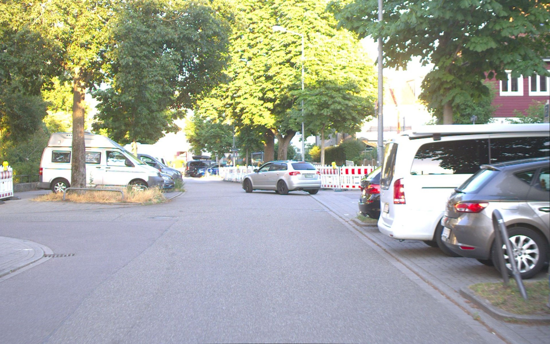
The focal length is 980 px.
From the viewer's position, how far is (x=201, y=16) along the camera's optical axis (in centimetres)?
3301

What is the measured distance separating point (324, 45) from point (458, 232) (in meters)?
42.6

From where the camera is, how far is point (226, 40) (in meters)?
38.2

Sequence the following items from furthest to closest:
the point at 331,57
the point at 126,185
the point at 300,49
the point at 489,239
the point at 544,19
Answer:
the point at 300,49 → the point at 331,57 → the point at 126,185 → the point at 544,19 → the point at 489,239

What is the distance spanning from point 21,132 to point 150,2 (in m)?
14.0

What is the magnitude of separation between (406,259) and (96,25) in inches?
769

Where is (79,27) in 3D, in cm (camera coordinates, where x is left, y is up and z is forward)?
(660, 478, 3347)

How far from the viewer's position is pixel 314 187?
40047 mm

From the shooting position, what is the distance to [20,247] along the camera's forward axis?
17510mm

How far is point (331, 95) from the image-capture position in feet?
173

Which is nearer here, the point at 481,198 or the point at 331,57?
the point at 481,198

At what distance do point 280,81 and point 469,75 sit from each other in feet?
146

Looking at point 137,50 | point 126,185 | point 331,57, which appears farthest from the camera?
point 331,57

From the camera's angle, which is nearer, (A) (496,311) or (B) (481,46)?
(A) (496,311)

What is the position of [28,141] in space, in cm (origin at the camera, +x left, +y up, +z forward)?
(1250, 137, 5008)

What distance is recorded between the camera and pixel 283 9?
2656 inches

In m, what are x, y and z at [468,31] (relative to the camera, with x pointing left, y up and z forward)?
(-4.13, 2.88, 20.75)

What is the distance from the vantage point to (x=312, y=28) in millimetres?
63749

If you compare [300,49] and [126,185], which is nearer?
[126,185]

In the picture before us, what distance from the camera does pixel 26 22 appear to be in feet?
107

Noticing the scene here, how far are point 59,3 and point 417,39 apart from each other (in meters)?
14.2

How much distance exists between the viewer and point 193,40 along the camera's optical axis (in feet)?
110

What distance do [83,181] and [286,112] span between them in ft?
118
